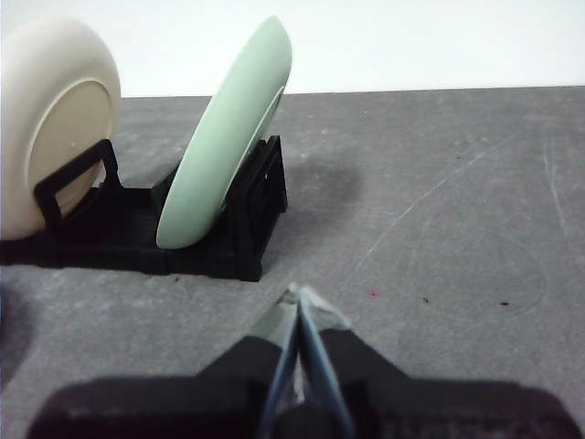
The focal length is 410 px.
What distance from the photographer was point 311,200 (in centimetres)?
43.3

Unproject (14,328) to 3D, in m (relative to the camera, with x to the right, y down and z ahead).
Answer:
(-0.212, 0.082, 0.306)

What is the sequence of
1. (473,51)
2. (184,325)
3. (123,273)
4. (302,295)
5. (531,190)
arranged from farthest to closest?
(473,51) → (531,190) → (123,273) → (184,325) → (302,295)

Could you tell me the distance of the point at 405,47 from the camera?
0.679 metres

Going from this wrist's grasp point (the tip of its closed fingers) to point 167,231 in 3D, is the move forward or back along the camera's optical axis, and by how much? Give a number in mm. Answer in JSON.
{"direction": "forward", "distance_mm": 145}

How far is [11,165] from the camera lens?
296 millimetres

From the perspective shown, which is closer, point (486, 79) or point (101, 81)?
point (101, 81)

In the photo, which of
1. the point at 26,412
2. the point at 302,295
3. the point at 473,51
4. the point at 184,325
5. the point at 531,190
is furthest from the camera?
the point at 473,51

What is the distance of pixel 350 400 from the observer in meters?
0.068

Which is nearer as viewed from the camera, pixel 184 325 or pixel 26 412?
pixel 26 412

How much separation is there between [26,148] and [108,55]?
120mm

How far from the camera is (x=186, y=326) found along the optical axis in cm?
29.6

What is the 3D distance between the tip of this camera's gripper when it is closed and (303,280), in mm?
197

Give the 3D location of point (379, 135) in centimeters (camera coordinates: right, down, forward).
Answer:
(11.0, -11.3, 56.6)

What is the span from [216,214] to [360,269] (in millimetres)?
125

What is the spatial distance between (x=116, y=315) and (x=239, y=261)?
0.324ft

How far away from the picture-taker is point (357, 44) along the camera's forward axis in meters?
0.690

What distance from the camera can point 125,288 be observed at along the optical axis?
13.25 inches

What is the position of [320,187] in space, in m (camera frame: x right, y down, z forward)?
(0.023, -0.034, 0.455)

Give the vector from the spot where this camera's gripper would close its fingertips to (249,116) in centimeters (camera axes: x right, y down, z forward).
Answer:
(-3.2, -9.0, 12.5)

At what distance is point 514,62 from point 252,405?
74.6 centimetres

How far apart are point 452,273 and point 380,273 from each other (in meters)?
0.054

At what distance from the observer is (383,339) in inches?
10.73

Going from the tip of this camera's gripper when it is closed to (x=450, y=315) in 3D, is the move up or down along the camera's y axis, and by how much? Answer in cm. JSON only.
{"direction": "down", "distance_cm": 4.1}

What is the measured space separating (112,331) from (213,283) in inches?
3.11

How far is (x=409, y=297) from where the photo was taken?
0.303 meters

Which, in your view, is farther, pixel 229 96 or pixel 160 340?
pixel 160 340
